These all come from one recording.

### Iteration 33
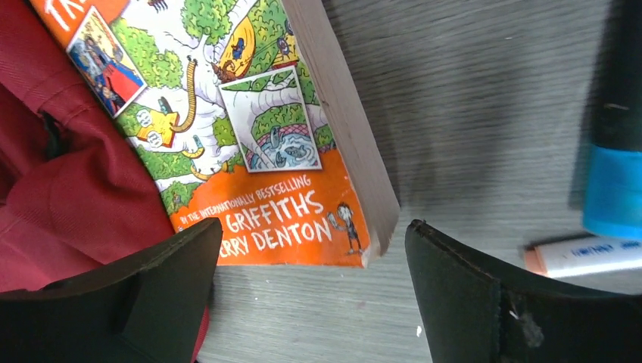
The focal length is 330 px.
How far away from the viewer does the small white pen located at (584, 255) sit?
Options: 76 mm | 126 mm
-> 126 mm
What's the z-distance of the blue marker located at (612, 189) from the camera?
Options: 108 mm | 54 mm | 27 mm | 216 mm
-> 108 mm

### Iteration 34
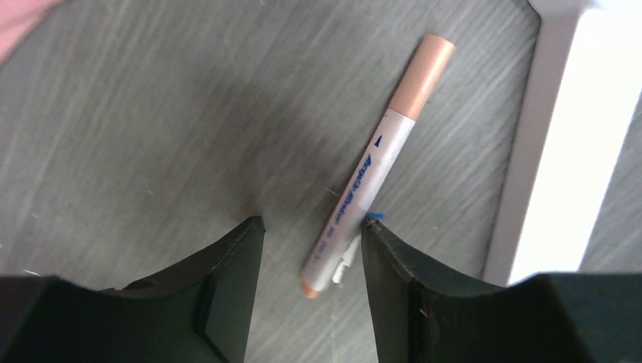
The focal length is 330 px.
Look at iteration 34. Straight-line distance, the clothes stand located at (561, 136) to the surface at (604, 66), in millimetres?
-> 26 mm
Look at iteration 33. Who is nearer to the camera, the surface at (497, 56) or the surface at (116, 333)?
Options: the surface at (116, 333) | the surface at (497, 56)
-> the surface at (116, 333)
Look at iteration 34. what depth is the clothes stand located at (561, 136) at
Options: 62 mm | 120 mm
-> 120 mm
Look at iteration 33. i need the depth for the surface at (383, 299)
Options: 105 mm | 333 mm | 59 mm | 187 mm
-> 187 mm
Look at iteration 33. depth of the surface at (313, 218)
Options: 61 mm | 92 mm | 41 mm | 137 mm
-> 137 mm
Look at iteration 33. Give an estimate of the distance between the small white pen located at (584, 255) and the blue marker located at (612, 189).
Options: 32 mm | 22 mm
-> 32 mm
